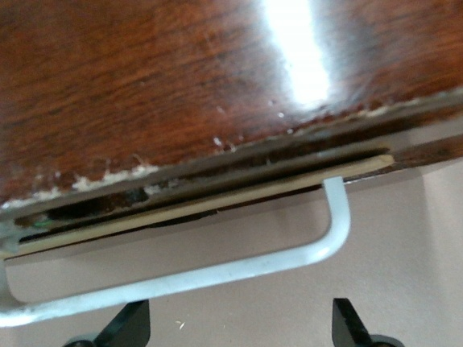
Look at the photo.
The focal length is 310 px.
**For the TCP to reach the white U-shaped bar handle seen at (241, 270), what translation is needed in the TCP frame? Answer in a sentence.**
Using the gripper's own axes, the move from the fingertips to the white U-shaped bar handle seen at (241, 270) is 3 mm right, 37 mm up and 39 mm back.

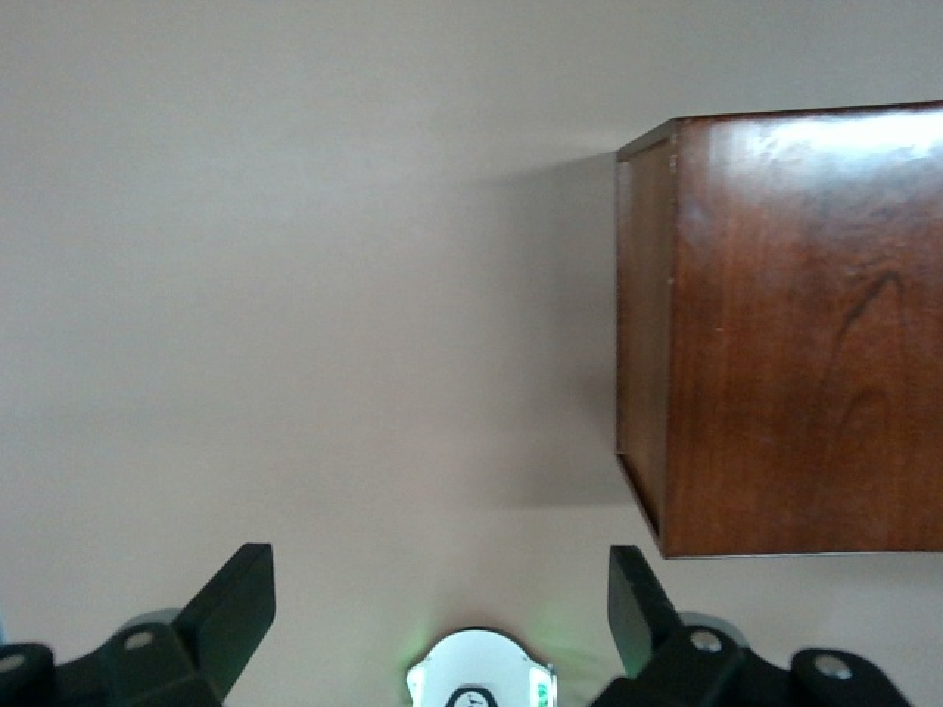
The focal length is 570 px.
**For the TCP to reach the box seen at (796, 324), what translation is needed in the TCP frame? Answer in a sentence.**
Using the gripper's own axes, the move from the fingertips to the box is 247 mm right, 65 mm up and 264 mm forward.

